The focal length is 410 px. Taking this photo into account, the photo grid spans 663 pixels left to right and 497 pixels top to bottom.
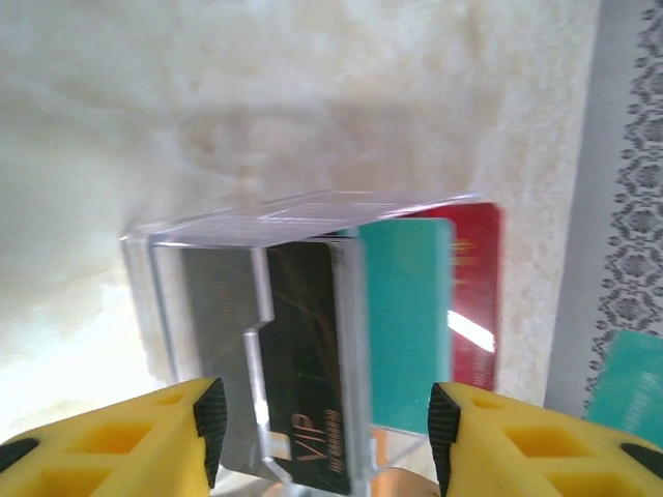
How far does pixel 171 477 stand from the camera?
64mm

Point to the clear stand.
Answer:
(167, 300)

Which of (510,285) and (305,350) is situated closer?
(305,350)

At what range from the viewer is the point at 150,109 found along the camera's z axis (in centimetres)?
12.9

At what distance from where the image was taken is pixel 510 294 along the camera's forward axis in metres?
0.399

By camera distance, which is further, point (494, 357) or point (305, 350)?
point (494, 357)

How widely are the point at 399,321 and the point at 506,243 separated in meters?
0.272

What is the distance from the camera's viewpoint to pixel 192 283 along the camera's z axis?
5.44 inches

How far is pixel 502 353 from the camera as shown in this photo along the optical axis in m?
0.406

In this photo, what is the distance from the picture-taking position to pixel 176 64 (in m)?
0.133

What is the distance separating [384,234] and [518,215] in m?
0.302

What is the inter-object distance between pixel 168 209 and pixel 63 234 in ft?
0.106

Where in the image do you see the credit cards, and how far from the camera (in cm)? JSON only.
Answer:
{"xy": [404, 312], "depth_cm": 14.3}

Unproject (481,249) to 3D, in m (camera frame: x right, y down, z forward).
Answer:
(0.061, -0.001, 0.159)

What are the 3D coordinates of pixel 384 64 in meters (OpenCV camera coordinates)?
(0.031, -0.098, 0.212)

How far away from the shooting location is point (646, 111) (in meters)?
0.533

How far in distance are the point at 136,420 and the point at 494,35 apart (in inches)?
13.35

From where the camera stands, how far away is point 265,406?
0.447 feet

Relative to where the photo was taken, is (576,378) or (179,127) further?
(576,378)
